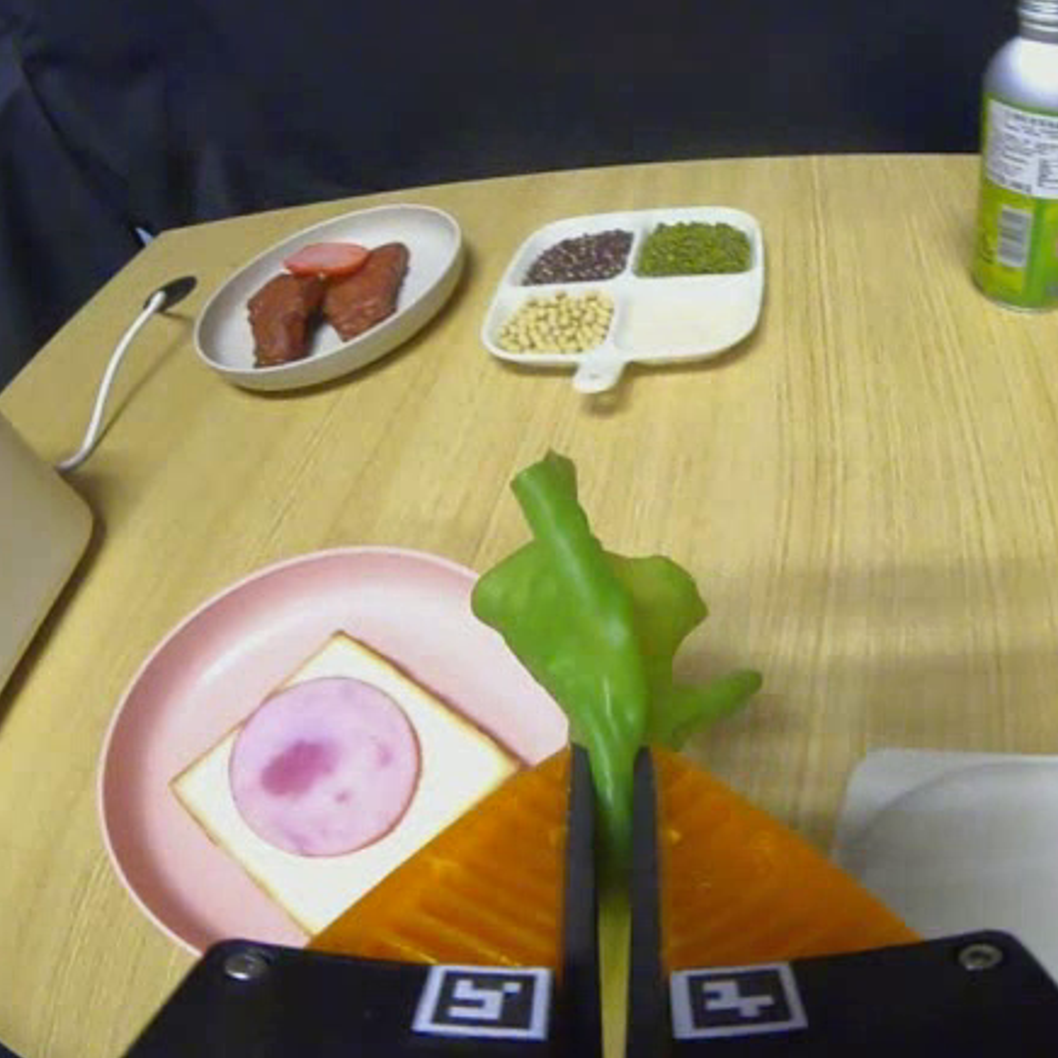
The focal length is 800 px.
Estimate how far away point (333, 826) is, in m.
0.220
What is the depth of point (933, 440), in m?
0.356
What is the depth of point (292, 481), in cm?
41.6
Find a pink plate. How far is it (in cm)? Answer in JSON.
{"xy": [384, 593], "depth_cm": 32.5}
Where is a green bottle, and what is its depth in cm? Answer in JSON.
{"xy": [1042, 83], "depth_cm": 30.8}
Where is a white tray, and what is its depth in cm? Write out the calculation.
Location: (685, 314)
Opposite edges: (487, 313), (762, 289)
Apparent size = sqrt((762 - 487)^2 + (313 - 289)^2) = 276 px
Real size: about 16.7 cm
Distance = focal length * real size / apparent size = 800 * 16.7 / 276 = 48.4 cm
